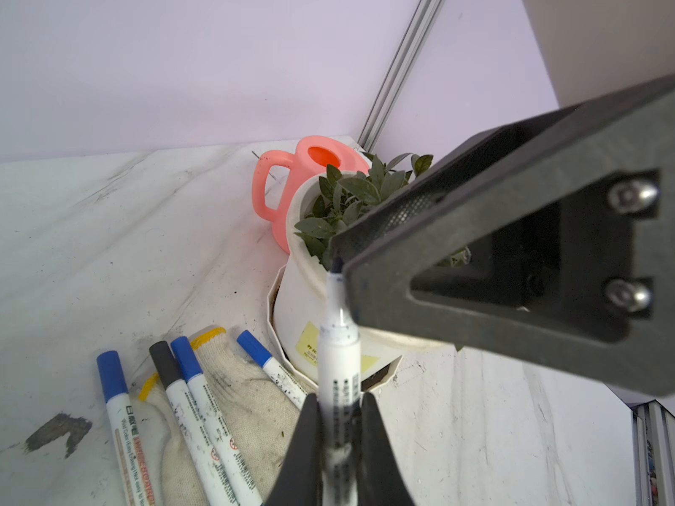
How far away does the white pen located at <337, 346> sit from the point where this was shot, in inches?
3.1 in
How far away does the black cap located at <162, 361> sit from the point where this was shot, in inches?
8.9 in
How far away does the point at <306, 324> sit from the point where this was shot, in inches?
9.0 in
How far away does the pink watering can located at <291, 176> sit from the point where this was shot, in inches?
12.7 in
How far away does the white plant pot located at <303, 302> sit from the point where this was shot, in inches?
8.6 in
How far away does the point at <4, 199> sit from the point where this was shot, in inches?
10.8 in
